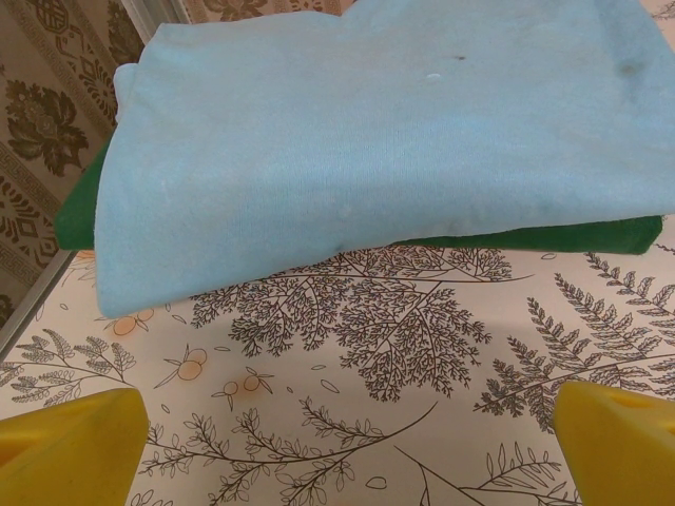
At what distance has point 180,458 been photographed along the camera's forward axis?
0.513ft

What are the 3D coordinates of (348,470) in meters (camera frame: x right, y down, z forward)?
(0.003, 0.076, 0.144)

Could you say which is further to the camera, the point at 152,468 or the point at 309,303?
the point at 309,303

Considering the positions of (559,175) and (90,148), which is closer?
(559,175)

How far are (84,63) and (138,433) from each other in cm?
36.3

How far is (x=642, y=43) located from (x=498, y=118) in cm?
8.4

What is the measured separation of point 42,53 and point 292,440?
13.31 inches

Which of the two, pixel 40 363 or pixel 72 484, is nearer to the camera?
pixel 72 484

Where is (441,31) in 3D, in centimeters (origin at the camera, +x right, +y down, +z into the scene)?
(5.1, -11.2, 20.6)

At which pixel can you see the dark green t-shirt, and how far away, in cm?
(548,235), 17.2 cm

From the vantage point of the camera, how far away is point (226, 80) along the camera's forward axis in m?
0.205

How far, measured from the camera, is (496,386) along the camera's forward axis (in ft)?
0.502

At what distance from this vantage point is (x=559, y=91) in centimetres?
16.8

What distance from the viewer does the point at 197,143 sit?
0.578ft

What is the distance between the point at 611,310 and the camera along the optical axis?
0.537ft

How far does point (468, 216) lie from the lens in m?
0.149

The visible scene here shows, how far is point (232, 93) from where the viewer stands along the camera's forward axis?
7.73 inches

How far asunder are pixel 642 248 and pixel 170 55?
25.5 centimetres

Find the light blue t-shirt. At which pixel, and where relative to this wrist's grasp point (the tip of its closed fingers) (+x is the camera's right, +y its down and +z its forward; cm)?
(369, 138), offset (0.9, -7.8, 6.2)
